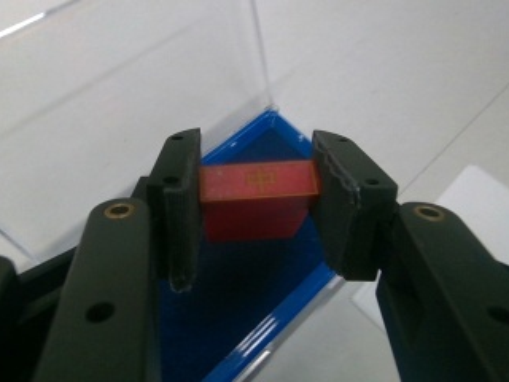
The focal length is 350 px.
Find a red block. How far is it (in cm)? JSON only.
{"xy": [250, 194], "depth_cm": 9.3}
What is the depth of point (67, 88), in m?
0.212
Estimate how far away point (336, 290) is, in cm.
15.8
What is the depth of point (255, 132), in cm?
17.9
